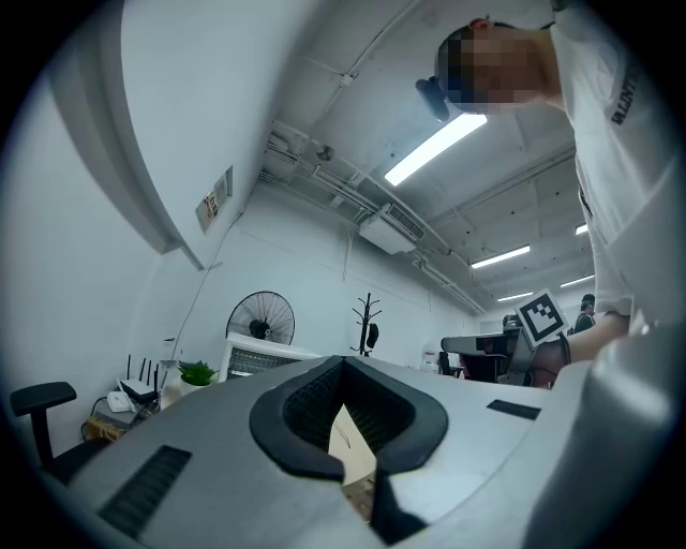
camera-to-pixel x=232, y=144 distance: 0.91 m
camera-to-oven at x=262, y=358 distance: 0.75 m
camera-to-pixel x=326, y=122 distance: 1.47 m
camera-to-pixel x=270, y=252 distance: 2.05 m
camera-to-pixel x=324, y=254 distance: 2.48 m
